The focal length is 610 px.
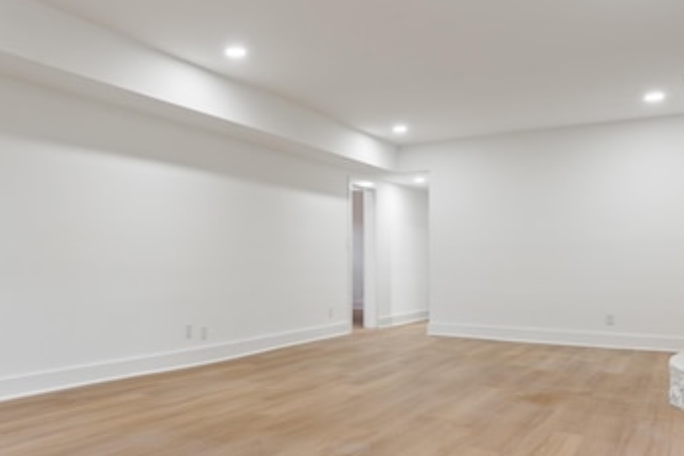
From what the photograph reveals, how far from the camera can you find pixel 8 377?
388 cm

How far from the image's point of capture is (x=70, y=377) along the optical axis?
431 centimetres

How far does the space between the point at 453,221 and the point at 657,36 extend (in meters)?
3.81

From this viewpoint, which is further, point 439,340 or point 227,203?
point 439,340

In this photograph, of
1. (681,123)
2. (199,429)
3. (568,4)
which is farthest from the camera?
(681,123)

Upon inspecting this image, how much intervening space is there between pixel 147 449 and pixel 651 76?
5210 millimetres

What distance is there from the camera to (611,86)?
611 cm

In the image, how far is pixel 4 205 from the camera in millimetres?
3953

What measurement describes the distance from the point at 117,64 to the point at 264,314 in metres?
3.23

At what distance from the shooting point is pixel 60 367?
4.25m

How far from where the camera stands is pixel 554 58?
5264 millimetres

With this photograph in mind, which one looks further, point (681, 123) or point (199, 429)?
point (681, 123)

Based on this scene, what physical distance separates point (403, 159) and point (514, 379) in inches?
163

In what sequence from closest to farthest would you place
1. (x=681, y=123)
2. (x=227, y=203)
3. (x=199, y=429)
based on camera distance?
(x=199, y=429) → (x=227, y=203) → (x=681, y=123)

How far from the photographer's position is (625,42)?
496cm

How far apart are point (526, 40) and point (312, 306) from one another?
3913 millimetres

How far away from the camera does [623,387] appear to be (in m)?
5.03

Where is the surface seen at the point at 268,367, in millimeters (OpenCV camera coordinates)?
(-689, 1284, 5514)

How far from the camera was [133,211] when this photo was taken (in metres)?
5.01

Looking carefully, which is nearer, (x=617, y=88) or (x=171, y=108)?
(x=171, y=108)

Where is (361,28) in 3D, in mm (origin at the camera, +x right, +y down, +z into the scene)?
(111, -1402, 4466)

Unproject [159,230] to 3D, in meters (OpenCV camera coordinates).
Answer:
(-1.63, 0.03, 5.27)

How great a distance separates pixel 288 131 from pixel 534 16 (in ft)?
8.70
